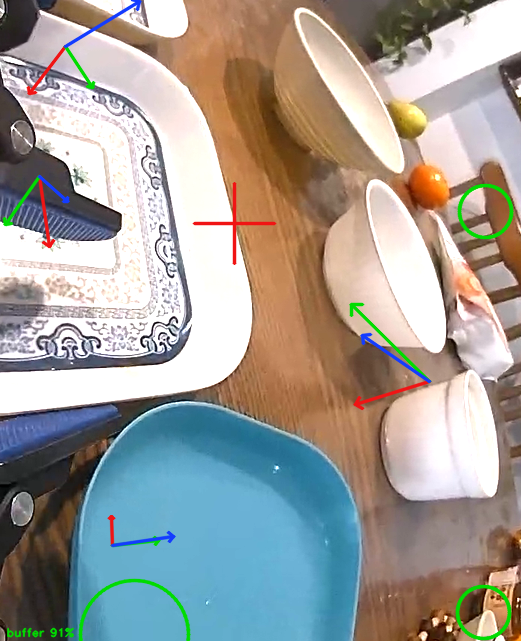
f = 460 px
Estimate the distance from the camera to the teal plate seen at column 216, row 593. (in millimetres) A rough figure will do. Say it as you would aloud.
one hundred forty millimetres
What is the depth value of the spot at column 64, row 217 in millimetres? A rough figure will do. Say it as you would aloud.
ninety-two millimetres
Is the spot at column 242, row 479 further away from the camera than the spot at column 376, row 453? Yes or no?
no
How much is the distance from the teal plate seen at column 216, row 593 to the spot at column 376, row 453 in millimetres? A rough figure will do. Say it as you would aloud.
one hundred sixty millimetres
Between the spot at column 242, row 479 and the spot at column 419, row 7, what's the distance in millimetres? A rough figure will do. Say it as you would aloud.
one thousand six hundred one millimetres
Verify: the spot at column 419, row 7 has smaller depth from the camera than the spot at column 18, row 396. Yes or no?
no
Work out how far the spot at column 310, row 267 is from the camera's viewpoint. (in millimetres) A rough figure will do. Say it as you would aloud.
two hundred seventy-five millimetres
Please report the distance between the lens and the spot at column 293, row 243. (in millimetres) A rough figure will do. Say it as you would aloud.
two hundred sixty-six millimetres
